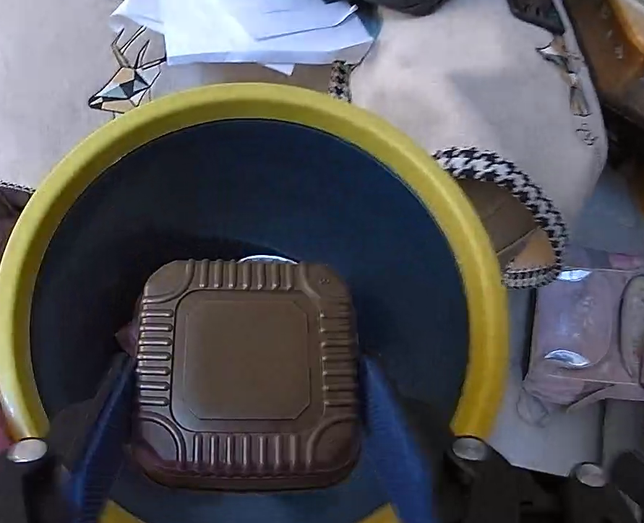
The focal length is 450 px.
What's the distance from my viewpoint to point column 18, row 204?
26.4 inches
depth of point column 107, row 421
3.1 inches
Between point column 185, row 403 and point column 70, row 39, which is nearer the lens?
Point column 185, row 403
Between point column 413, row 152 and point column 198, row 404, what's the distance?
6.5 inches
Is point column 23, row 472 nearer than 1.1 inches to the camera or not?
Nope
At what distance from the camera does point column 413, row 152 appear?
8.6 inches
